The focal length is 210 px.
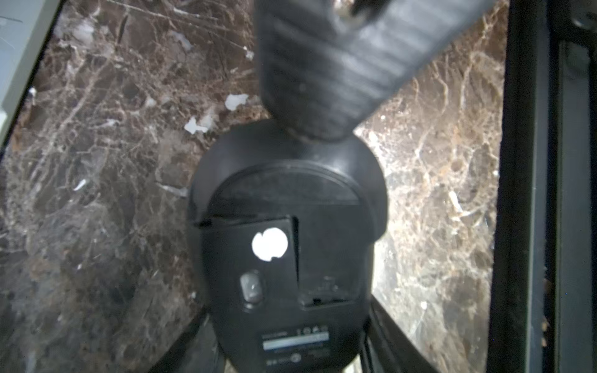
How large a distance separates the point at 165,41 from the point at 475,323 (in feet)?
0.717

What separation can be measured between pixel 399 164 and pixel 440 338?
0.282 feet

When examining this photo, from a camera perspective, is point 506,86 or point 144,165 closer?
point 144,165

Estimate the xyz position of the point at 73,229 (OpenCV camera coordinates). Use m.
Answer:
(-0.100, 0.021, 0.096)

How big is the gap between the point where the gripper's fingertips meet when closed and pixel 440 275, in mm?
80

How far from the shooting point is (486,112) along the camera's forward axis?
0.131m

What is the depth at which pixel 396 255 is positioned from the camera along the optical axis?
0.110 m

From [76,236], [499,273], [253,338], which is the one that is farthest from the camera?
[499,273]

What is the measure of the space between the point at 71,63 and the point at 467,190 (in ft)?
0.737

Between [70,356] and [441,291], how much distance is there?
6.83 inches

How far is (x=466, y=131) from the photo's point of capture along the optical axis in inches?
5.01

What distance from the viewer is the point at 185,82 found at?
113 millimetres

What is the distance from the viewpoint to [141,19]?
116 mm

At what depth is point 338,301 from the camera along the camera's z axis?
0.207 ft

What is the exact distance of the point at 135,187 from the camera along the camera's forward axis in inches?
4.01

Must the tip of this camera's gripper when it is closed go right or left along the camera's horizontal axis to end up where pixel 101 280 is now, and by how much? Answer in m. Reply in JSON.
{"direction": "left", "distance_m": 0.086}

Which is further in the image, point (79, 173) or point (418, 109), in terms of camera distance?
point (418, 109)

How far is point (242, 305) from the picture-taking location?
2.42 inches

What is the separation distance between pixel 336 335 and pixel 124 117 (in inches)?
5.17

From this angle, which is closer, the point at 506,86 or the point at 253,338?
the point at 253,338

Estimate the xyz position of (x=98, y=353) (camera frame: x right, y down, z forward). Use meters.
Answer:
(-0.083, 0.069, 0.089)

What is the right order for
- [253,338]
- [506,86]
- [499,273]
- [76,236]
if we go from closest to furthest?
[253,338], [76,236], [499,273], [506,86]

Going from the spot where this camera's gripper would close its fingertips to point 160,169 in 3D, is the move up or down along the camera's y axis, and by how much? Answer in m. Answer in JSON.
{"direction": "up", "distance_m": 0.056}

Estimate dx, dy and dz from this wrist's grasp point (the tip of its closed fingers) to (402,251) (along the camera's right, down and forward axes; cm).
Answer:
(5.8, -1.6, 1.6)

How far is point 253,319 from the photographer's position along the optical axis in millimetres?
63

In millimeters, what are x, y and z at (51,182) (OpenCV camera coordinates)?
(-113, 1, 98)
